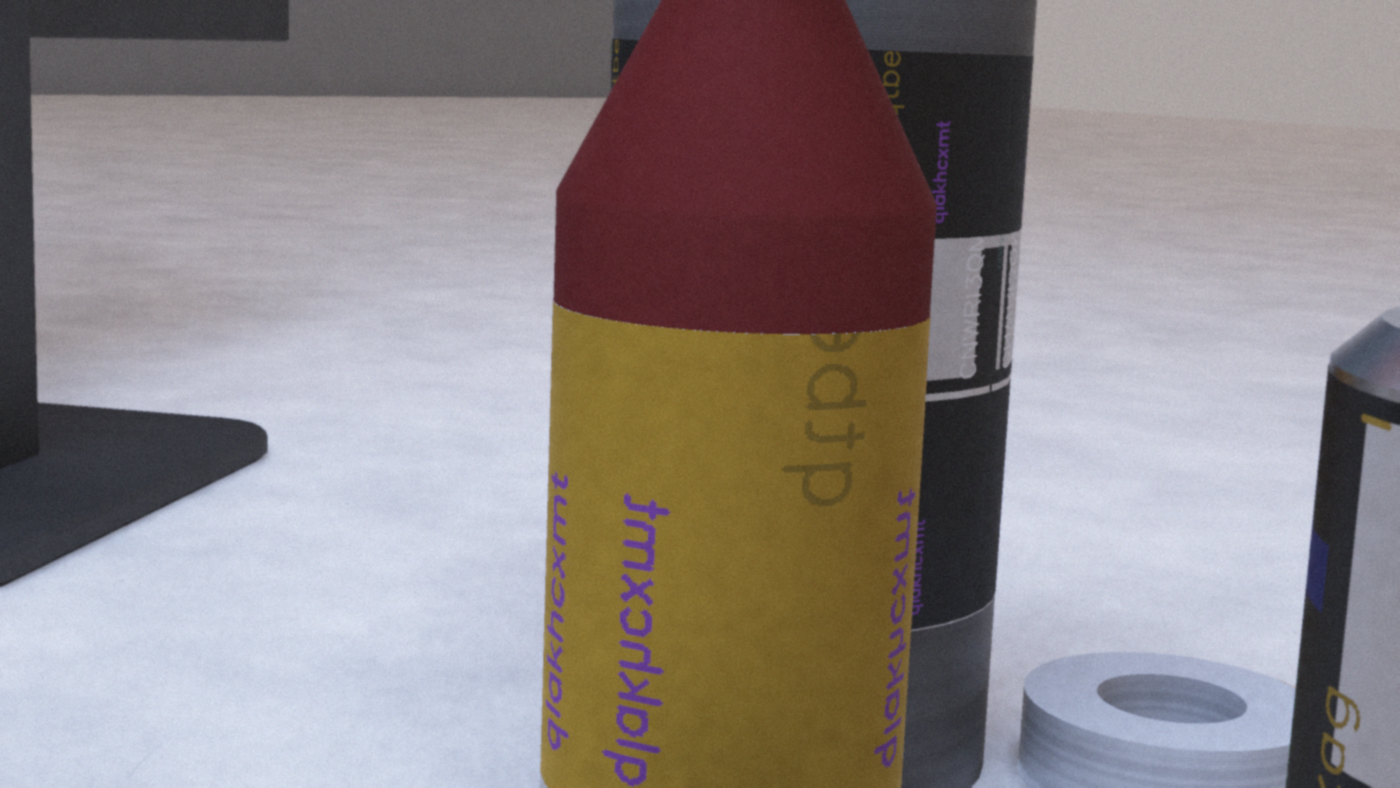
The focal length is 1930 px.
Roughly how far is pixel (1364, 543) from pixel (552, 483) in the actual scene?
About 18.3 centimetres
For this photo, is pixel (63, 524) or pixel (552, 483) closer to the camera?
Pixel (552, 483)
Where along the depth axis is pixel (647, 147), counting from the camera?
About 30.4 centimetres
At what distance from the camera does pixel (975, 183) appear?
About 37.9 centimetres
